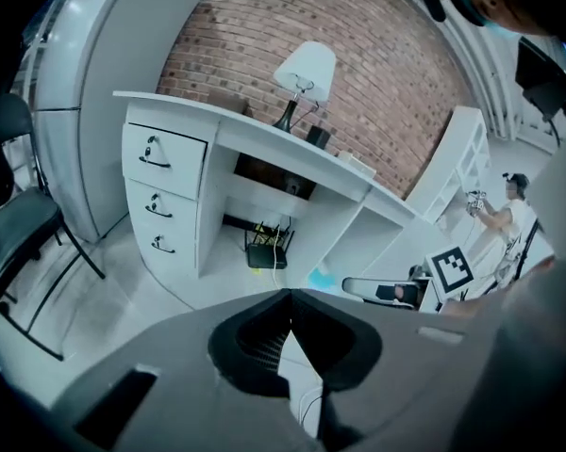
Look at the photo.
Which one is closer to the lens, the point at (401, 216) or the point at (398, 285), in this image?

point at (398, 285)

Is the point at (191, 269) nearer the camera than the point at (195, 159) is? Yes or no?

no

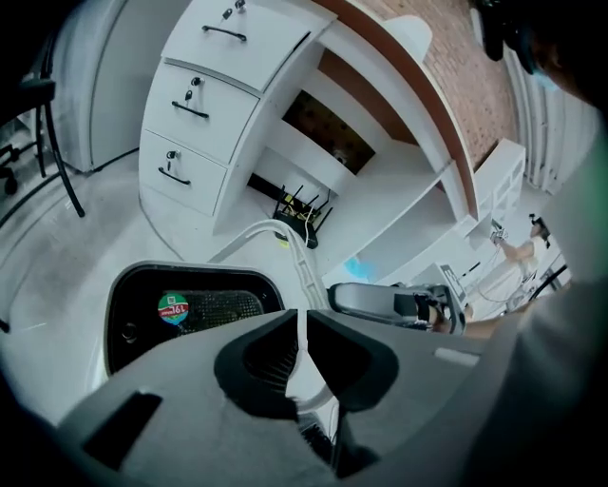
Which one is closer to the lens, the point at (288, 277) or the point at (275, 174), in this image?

point at (288, 277)

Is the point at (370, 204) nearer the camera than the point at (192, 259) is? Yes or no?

no

